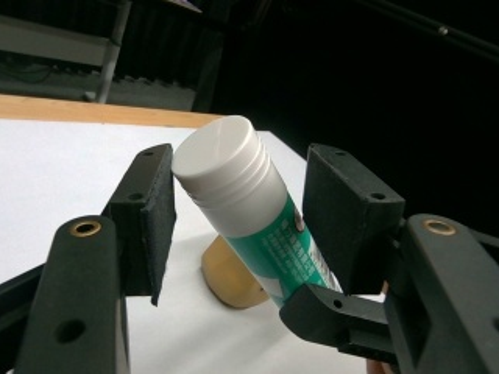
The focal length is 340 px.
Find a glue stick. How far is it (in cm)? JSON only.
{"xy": [225, 170], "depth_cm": 9.5}
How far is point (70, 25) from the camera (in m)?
1.93
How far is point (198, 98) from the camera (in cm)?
167.1
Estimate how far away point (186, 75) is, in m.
2.67
